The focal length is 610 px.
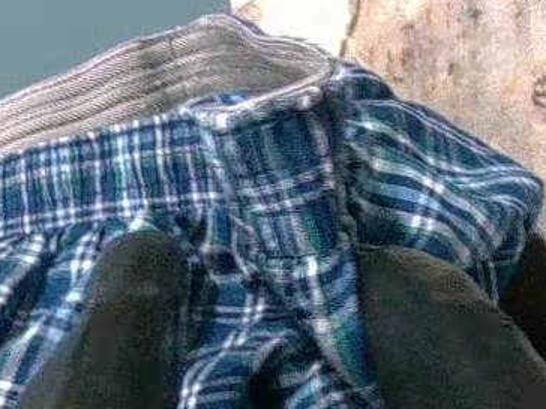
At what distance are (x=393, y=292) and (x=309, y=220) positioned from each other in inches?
0.74

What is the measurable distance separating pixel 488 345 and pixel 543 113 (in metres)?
0.957

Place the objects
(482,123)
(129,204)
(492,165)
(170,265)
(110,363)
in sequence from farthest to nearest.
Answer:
1. (482,123)
2. (492,165)
3. (129,204)
4. (170,265)
5. (110,363)

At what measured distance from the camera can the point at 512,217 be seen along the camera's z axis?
0.512 feet

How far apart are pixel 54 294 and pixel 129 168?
3.6 centimetres

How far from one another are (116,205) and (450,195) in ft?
0.262

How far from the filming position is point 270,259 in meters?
0.103

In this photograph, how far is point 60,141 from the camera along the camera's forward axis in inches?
6.30

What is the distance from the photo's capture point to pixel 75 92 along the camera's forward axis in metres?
0.199

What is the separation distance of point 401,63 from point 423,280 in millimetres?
944

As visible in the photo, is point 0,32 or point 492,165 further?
point 0,32

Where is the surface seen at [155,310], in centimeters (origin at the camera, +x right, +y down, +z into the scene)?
(-1.4, 1.3, 7.3)

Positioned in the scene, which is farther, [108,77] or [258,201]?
[108,77]

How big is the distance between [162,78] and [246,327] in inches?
3.98

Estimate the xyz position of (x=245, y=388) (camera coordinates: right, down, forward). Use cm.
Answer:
(-0.5, 3.3, 10.7)

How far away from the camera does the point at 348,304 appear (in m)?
0.097

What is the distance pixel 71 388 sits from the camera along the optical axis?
0.060 meters

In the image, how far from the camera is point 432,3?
103.5cm

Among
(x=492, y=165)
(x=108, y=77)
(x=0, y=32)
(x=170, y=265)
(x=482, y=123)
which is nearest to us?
(x=170, y=265)

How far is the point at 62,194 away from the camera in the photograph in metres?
0.155

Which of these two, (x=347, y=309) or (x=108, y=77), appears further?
(x=108, y=77)

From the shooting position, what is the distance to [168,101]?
188 millimetres

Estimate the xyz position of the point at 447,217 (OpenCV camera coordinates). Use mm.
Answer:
(39, 3, 140)
